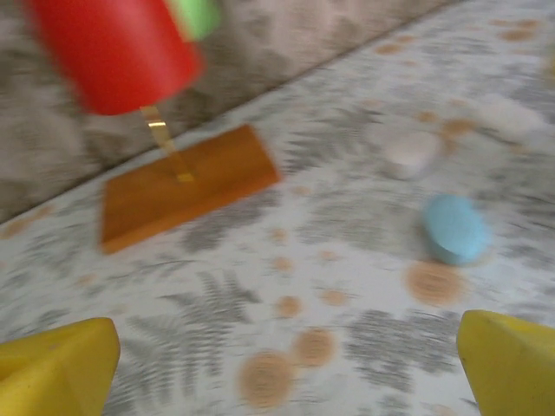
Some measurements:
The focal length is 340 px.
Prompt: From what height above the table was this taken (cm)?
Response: 24.9

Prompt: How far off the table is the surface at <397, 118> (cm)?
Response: 0.0

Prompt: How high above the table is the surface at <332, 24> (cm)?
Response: 4.9

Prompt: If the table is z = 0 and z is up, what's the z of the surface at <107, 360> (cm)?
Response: 17.2

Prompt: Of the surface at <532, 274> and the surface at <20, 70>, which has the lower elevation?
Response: surface at <532, 274>

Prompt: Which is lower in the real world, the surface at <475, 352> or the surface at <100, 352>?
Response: surface at <475, 352>

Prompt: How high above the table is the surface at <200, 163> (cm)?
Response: 1.7

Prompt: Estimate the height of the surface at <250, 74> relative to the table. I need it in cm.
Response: 3.2

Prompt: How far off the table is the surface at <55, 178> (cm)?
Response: 1.8

